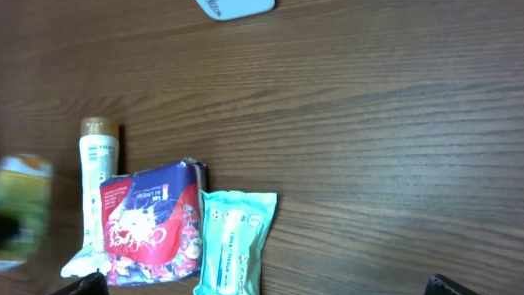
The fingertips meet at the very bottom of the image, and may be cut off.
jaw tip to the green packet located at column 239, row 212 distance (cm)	25
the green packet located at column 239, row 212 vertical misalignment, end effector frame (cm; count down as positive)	11
